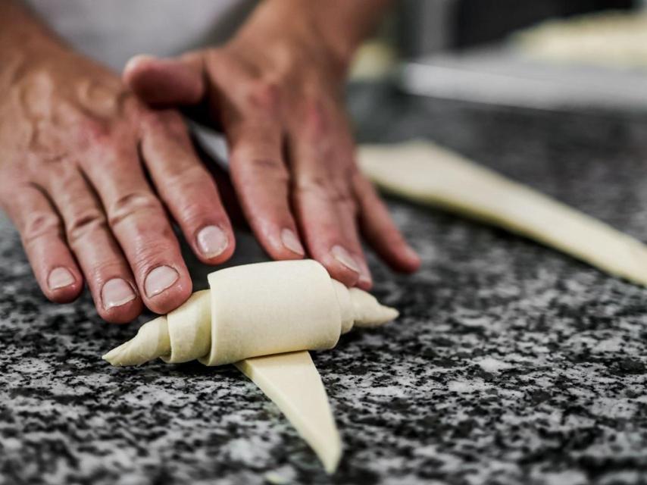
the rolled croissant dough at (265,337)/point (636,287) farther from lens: point (636,287)
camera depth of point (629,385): 43.1 cm
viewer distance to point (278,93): 55.1 cm
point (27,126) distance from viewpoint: 51.3 cm
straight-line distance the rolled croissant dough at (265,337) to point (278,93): 16.5 cm
